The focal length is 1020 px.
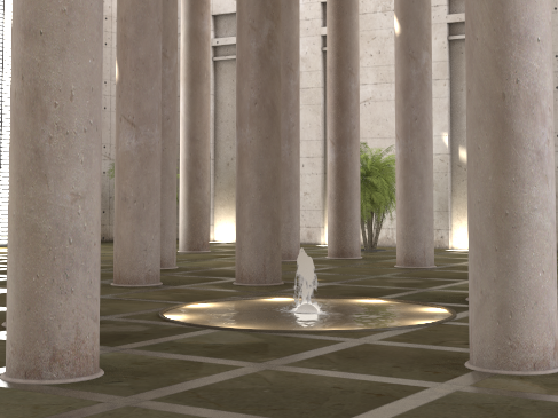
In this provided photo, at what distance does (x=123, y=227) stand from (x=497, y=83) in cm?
971

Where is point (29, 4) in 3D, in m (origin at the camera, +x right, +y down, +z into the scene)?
(-2.16, -1.77, 8.71)

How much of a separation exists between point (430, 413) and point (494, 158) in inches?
104

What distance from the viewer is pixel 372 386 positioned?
8.54 meters

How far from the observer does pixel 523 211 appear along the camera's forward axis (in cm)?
905

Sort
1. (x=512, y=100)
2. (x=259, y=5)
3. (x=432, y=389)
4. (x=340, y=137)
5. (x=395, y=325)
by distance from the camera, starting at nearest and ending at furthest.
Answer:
(x=432, y=389) < (x=512, y=100) < (x=395, y=325) < (x=259, y=5) < (x=340, y=137)

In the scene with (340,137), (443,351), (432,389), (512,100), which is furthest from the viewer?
(340,137)

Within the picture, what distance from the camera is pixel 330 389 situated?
27.5ft

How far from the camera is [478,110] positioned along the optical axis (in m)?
9.21

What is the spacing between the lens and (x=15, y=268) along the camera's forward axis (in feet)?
28.9

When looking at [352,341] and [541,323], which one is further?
[352,341]

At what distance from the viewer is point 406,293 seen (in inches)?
634

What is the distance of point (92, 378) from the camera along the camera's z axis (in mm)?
8907

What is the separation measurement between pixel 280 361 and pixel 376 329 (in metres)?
2.35

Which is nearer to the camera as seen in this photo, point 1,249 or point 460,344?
point 460,344

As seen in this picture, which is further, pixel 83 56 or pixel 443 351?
pixel 443 351

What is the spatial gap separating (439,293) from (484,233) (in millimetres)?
7019

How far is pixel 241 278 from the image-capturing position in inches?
696

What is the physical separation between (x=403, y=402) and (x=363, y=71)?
22591mm

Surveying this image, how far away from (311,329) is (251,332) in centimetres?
75

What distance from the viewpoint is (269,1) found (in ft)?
57.4

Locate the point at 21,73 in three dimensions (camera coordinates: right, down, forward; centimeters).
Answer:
(-223, -117, 877)

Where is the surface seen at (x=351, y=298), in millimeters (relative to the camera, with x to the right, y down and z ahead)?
(1088, 1333, 15459)
